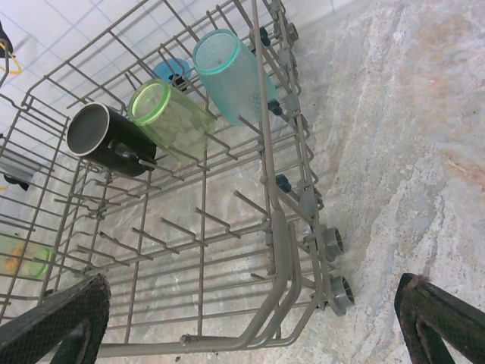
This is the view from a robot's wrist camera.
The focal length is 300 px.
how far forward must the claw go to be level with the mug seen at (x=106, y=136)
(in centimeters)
30.0
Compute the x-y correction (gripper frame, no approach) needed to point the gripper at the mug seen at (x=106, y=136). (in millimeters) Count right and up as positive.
[-187, -42]
